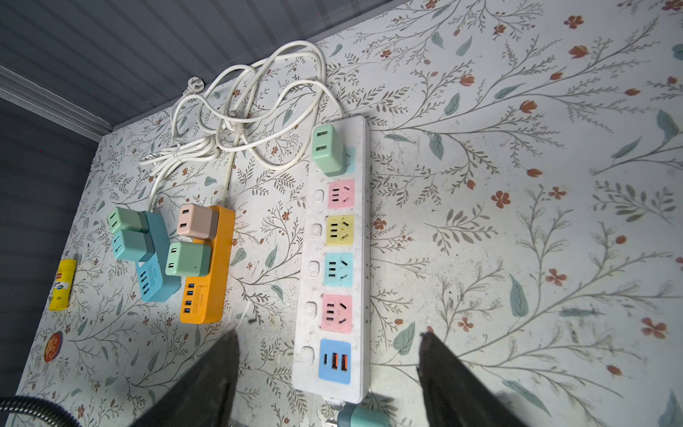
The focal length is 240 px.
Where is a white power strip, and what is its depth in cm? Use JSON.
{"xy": [333, 259], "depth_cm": 27.2}
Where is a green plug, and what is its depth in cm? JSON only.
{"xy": [327, 149], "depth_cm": 26.1}
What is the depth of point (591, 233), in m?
0.214
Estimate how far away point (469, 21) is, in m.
0.322
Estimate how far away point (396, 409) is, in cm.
23.3
